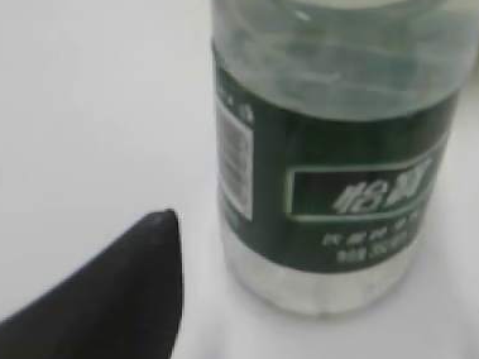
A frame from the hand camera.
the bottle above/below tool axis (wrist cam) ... up 3.2 centimetres
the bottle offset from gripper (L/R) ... right 0.3 centimetres
